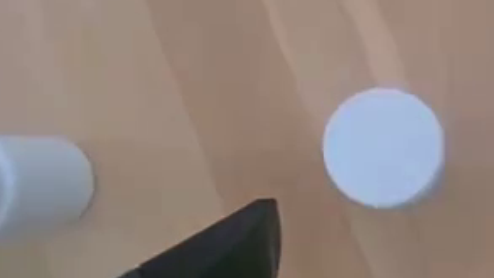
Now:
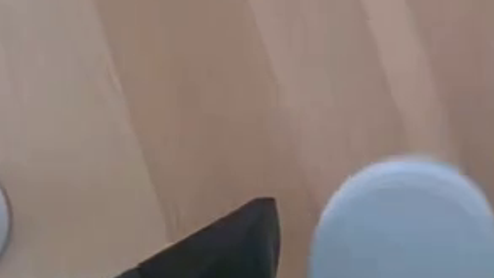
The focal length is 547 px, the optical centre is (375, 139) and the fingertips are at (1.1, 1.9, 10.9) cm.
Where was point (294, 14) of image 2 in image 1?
[298, 20]
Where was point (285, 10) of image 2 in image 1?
[292, 18]
